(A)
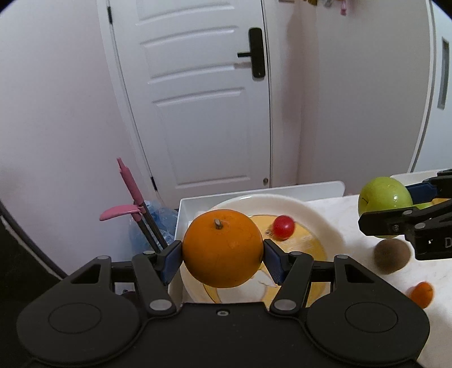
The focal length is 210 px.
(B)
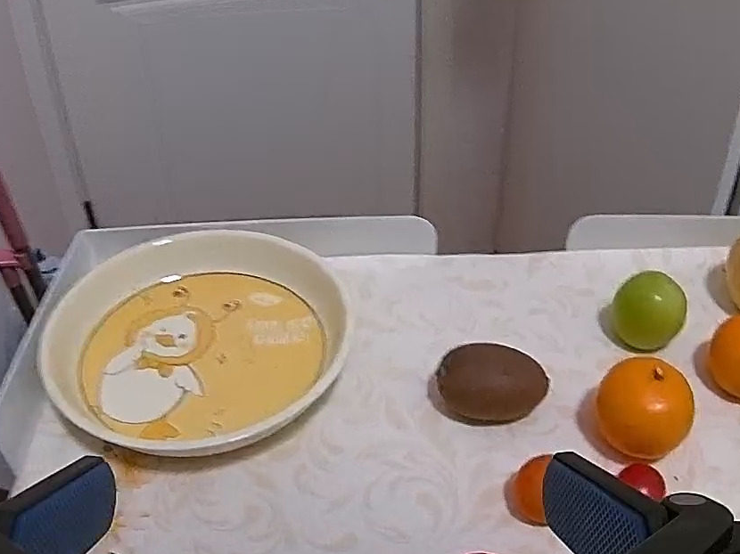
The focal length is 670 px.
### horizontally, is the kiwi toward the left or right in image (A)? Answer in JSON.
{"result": "right"}

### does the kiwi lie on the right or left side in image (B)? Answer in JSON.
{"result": "right"}

